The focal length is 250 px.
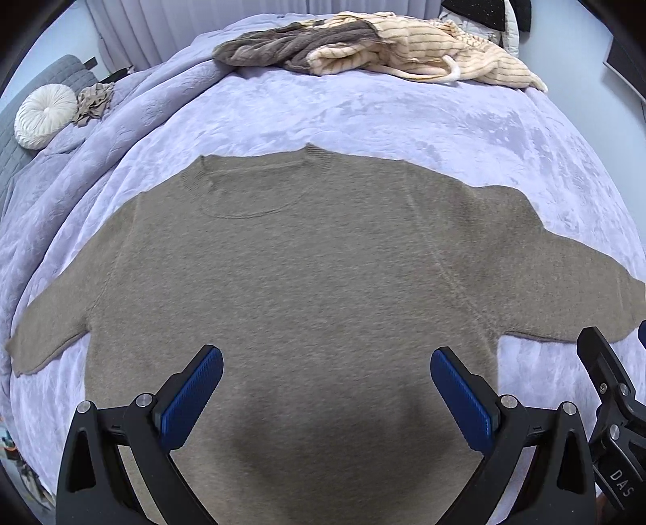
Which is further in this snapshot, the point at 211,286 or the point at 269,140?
the point at 269,140

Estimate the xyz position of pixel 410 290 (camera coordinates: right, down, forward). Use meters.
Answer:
(0.067, 0.013, 0.186)

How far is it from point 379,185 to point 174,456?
31.6cm

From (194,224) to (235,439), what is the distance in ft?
0.676

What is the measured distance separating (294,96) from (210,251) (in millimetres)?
282

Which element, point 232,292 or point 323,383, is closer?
point 323,383

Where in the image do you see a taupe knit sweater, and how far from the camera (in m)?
(291, 283), 0.197 m

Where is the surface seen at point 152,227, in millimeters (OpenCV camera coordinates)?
(-197, -53, 234)

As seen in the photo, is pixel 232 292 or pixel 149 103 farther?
pixel 149 103

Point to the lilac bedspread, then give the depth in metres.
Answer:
(424, 125), 0.262 metres

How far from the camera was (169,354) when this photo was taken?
178 mm

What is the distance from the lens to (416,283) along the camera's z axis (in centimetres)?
18.7

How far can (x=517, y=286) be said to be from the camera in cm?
17.6

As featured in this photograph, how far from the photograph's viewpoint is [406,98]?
0.278 meters

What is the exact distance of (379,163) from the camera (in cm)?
23.8

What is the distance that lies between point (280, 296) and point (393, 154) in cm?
19.5

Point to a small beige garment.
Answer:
(95,101)

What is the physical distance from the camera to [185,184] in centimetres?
25.3

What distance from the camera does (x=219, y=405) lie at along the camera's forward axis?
0.528 ft

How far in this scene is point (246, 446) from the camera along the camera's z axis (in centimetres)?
14.8

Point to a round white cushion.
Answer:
[45, 115]
